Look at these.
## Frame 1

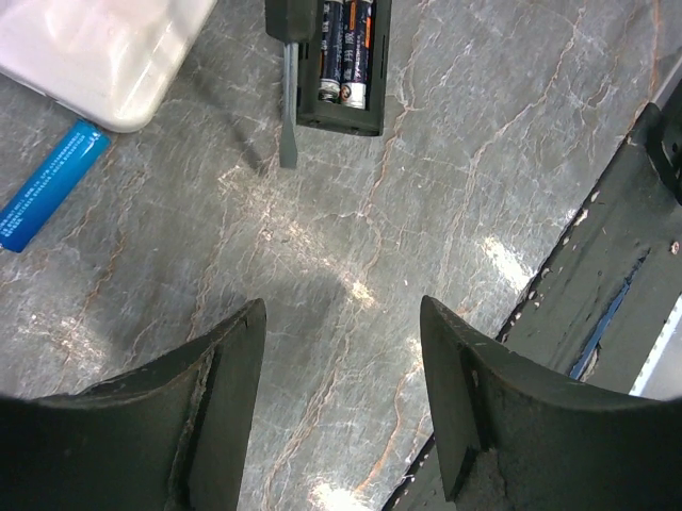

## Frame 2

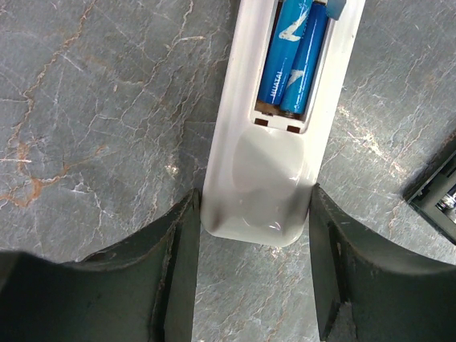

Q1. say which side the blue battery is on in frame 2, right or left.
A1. Right.

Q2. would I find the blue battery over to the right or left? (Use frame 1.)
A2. Left.

